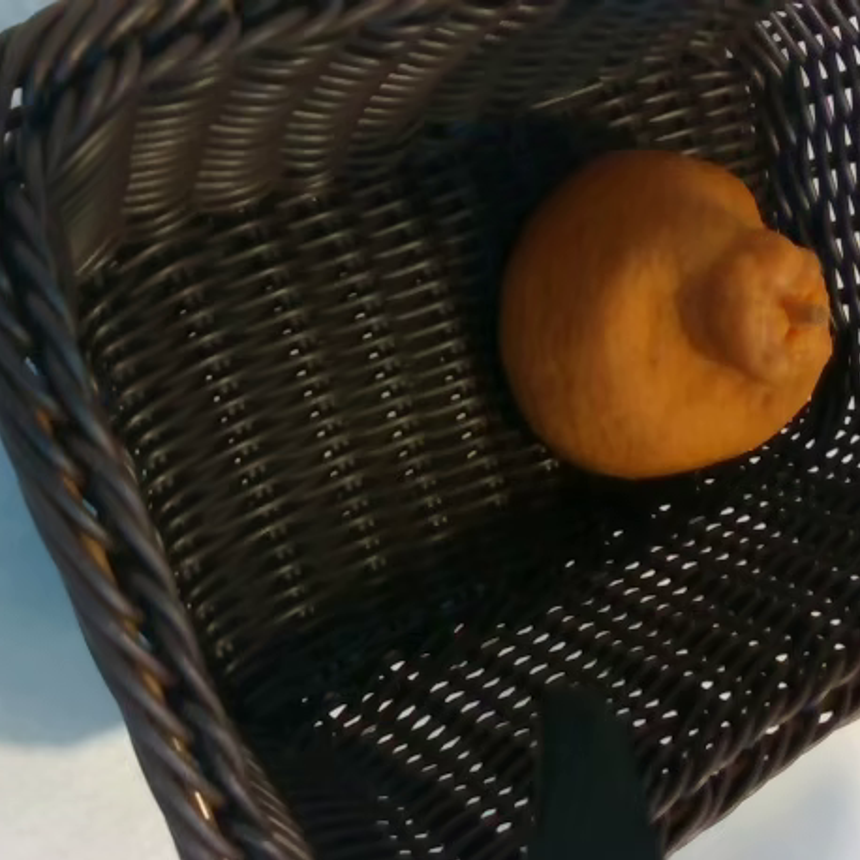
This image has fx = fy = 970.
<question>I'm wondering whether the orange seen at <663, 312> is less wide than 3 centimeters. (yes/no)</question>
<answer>no</answer>
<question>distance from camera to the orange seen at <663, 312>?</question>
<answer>I'd say 6.9 inches.</answer>
